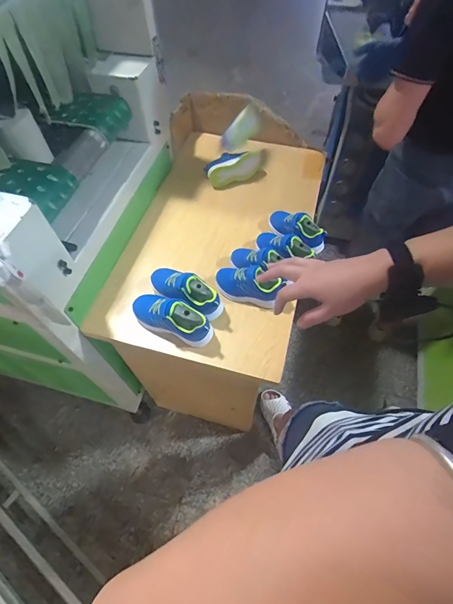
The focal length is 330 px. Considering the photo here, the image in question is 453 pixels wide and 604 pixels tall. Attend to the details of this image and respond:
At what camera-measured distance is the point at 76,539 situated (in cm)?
112.2

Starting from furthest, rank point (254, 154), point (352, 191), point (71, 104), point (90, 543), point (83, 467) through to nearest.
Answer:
point (352, 191) > point (83, 467) > point (90, 543) > point (254, 154) > point (71, 104)

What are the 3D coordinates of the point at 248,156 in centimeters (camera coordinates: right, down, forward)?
(6.6, -43.4, 99.6)

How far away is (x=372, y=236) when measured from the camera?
1077mm

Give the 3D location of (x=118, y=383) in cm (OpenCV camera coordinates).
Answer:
(-34.6, 26.2, 106.6)

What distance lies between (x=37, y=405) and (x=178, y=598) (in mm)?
1463

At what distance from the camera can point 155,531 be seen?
3.774ft

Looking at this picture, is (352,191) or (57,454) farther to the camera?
(352,191)

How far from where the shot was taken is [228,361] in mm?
714

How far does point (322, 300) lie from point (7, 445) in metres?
1.410

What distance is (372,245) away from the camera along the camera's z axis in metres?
1.135

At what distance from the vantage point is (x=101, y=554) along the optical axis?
3.602ft

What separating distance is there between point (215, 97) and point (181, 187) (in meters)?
0.305

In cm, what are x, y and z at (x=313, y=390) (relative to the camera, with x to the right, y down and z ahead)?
(37.2, 37.8, 142.2)

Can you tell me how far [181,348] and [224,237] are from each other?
34.6cm

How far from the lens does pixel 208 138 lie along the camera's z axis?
1.090 meters

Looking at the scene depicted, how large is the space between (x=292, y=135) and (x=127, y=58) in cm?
52.4

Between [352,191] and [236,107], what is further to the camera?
[352,191]

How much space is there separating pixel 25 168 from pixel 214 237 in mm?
458

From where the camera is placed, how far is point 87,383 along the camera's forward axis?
1.032 metres

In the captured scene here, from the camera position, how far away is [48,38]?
2.280 feet

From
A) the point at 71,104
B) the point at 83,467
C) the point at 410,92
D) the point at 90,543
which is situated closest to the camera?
the point at 410,92

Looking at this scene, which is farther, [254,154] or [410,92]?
[254,154]
